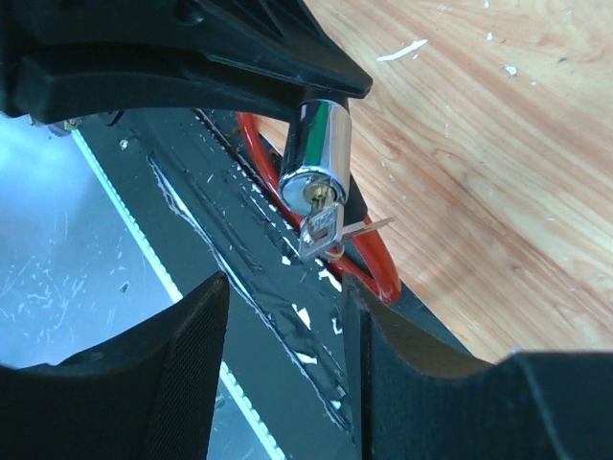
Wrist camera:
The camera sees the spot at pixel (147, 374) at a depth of 6.7cm.
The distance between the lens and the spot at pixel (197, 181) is 36.1cm.
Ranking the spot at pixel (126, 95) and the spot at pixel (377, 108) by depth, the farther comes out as the spot at pixel (377, 108).
